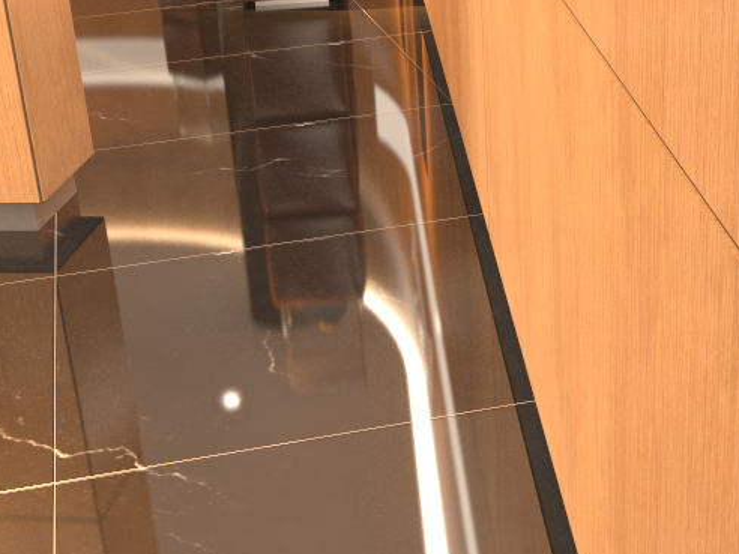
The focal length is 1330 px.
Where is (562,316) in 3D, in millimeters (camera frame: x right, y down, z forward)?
(293, 59, 2019)

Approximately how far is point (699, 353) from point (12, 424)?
1891mm

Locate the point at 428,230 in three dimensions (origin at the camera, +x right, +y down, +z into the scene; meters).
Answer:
(0.16, -0.12, 3.52)

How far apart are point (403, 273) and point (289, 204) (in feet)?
1.99

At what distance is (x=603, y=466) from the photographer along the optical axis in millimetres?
1736

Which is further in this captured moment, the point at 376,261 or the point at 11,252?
the point at 11,252

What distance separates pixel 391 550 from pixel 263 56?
333 cm

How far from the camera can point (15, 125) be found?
11.6ft

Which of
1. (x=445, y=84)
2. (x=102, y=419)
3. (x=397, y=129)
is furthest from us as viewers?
(x=445, y=84)

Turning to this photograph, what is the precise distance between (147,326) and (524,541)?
1.21 metres

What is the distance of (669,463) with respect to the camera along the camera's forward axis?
132cm

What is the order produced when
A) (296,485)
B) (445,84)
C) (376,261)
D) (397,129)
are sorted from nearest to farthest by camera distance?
(296,485), (376,261), (397,129), (445,84)

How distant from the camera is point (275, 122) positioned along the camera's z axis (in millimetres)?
4475

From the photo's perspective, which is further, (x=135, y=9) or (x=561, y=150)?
(x=135, y=9)

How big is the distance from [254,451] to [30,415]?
1.70ft

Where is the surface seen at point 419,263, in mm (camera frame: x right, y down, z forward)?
(126, -34, 3333)

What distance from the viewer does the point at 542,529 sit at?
228 cm

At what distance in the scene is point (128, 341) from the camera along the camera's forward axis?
3047 mm

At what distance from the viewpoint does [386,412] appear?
2.68 m

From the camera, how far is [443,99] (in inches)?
180

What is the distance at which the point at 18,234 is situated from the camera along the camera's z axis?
370 centimetres

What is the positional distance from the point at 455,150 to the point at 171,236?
0.97 metres
